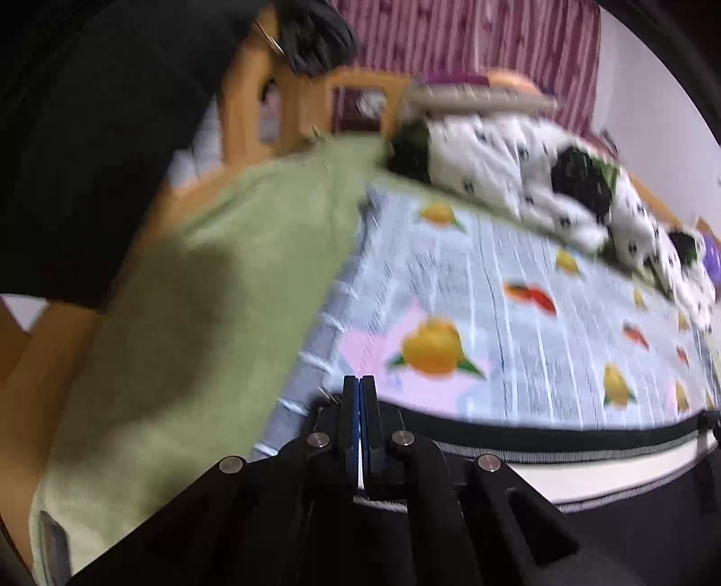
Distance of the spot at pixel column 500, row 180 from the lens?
roughly 436mm
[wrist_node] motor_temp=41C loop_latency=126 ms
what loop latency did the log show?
126 ms
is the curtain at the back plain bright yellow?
no, the curtain is a reddish-purple colour with a pattern on it.
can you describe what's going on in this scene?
the camera is looking over a wooden bed with a green sheet and a pale cloth printed with fruit spread on top. there's a bunched-up black and white blanket towards the back, with a reddish patterned curtain behind it. a dark gripper pokes in from the bottom, and black fabric with a white stripe lies just by it.
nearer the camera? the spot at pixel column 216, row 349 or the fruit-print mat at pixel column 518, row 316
the spot at pixel column 216, row 349
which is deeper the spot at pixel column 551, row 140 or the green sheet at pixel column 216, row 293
the spot at pixel column 551, row 140
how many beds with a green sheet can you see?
there's one bed with a green sheet.
